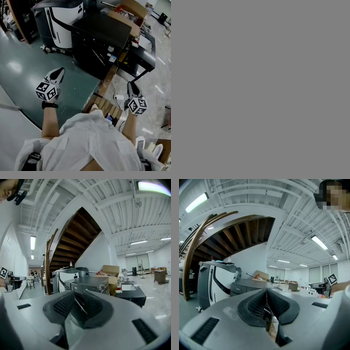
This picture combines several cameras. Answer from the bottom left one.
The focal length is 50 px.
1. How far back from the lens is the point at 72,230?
131.6 cm
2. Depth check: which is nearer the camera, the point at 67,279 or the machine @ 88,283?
the machine @ 88,283
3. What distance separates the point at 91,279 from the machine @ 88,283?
26.3 cm
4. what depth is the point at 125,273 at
471.2 cm
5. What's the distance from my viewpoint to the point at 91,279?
83.7 cm
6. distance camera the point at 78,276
134.8 cm
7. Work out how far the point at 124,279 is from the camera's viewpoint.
175.7 cm
